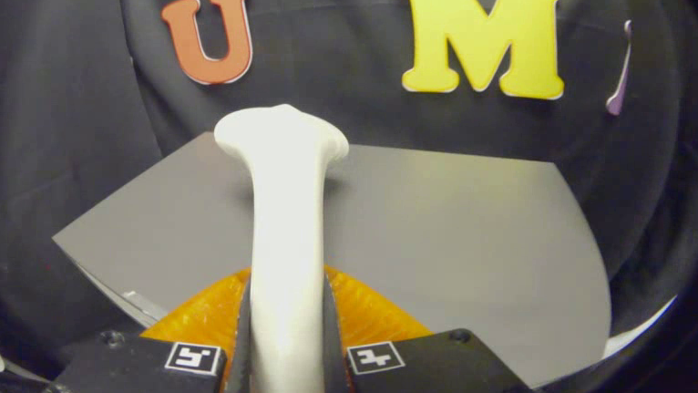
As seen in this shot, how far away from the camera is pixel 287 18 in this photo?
494 mm

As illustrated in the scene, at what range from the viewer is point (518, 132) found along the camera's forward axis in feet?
1.876

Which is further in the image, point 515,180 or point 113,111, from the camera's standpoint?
point 113,111

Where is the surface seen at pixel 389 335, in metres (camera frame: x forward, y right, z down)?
(0.094, 0.017, 0.057)

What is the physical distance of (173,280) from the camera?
7.37 inches

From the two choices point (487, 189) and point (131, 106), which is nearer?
point (487, 189)

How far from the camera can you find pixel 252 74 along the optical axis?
59.3 centimetres

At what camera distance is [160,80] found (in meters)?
0.590

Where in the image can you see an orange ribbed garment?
[371,317]

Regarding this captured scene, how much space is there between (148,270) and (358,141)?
56.1 centimetres

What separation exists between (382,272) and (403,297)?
0.030 m

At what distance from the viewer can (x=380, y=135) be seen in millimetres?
651

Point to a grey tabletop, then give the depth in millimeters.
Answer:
(458, 240), 240 millimeters

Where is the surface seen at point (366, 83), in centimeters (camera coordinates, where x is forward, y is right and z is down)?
(57.2, 4.4, -26.7)

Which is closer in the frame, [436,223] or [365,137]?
[436,223]

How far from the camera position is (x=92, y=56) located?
0.450m

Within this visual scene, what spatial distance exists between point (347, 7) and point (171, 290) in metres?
0.595

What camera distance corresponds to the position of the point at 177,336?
0.251ft

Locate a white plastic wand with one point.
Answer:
[284, 222]

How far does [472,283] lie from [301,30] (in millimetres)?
590
